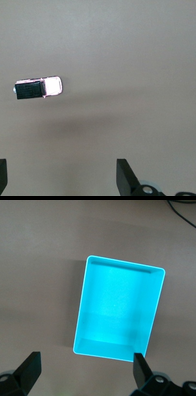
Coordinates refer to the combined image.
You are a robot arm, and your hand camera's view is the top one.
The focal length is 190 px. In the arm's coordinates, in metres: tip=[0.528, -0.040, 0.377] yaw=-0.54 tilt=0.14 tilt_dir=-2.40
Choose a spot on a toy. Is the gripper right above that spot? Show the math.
Toy: at (39, 87)
Going straight down, the gripper lands at: (75, 84)
Gap right in the image ≈ -0.096 m
Gap up in the image ≈ 0.000 m
Image right, in the arm's axes = (cos(yaw), sin(yaw)) = (cos(-0.54), sin(-0.54)) = (0.858, -0.514)
Image up, in the arm's axes = (-sin(yaw), cos(yaw)) = (0.514, 0.858)
Move = gap right × image right + gap up × image up = -0.096 × (0.858, -0.514) + 0.000 × (0.514, 0.858) = (-0.082, 0.049) m
Goal = tip + move = (0.528, -0.040) + (-0.082, 0.049) = (0.446, 0.009) m
Length of the move = √((-0.082)² + 0.049²) = 0.096 m
Lined up (within 0.02 m)? 0.096 ≥ 0.02, so no
